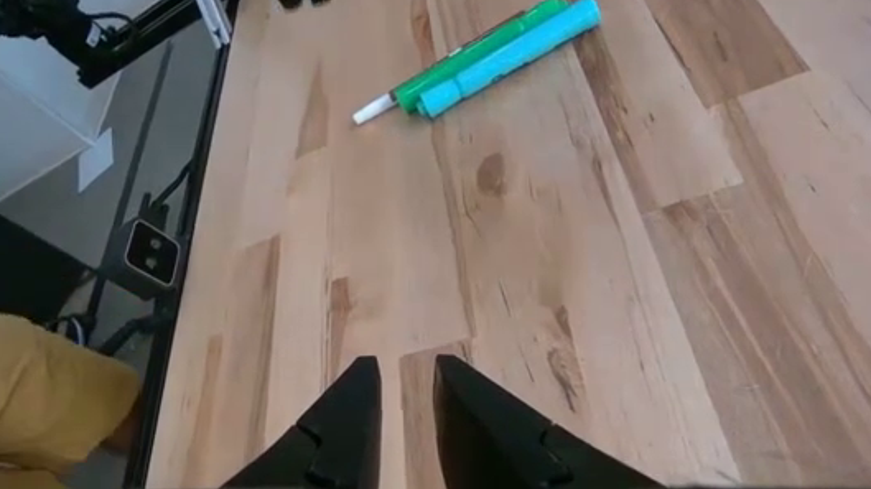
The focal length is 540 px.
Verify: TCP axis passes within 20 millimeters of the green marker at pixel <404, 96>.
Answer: No
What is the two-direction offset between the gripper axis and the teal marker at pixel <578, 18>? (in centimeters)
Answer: Right by 12.2 centimeters, then up by 9.4 centimeters
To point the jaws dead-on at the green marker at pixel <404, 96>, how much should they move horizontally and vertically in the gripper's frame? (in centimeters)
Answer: Right by 2.0 centimeters, then up by 4.8 centimeters
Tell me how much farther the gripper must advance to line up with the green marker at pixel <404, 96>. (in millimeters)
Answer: Approximately 297 millimeters
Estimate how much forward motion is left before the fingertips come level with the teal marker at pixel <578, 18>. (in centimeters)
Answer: Approximately 26.3 centimeters
